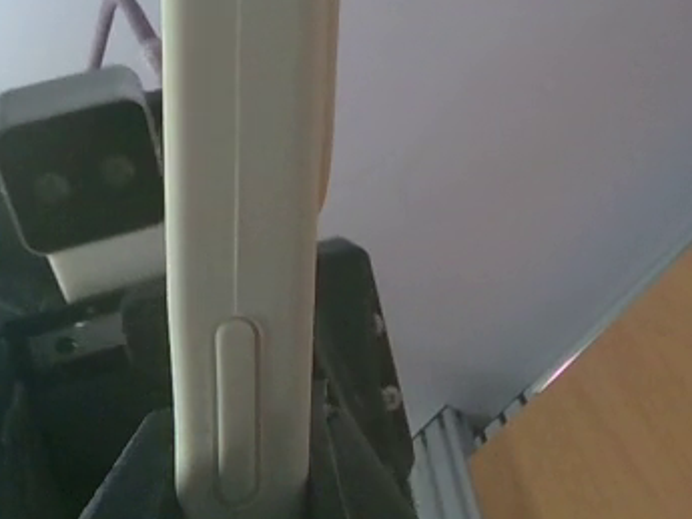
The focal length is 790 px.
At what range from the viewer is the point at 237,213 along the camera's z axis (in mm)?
61

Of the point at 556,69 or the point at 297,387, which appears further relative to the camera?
the point at 556,69

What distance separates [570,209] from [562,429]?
199mm

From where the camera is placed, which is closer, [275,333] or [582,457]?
[275,333]

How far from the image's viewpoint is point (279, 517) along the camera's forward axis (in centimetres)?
7.3

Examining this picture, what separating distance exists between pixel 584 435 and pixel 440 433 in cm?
19.7

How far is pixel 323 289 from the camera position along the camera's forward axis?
20.9 cm

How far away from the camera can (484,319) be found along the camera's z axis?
0.83 metres

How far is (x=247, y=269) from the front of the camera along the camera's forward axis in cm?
6.3

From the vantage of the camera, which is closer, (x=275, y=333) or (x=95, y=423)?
(x=275, y=333)

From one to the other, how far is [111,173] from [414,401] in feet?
2.36

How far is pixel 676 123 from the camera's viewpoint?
2.400 ft

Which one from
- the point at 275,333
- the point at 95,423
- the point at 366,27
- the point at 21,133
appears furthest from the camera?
the point at 366,27

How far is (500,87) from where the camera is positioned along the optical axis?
2.310ft

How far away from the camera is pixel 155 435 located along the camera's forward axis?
0.265 ft

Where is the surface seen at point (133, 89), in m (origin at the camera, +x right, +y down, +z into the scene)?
(-0.056, -0.045, 0.201)

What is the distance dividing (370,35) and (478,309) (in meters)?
0.31

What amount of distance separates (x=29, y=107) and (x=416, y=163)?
1.851 ft

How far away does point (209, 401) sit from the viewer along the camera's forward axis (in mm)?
68

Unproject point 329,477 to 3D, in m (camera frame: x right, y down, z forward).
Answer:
(-0.002, 0.020, 0.074)

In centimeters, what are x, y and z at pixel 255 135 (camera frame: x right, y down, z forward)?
(-0.7, -0.9, 5.9)

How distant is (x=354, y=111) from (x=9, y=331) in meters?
0.52

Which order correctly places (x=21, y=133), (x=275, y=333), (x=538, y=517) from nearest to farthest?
(x=275, y=333)
(x=21, y=133)
(x=538, y=517)
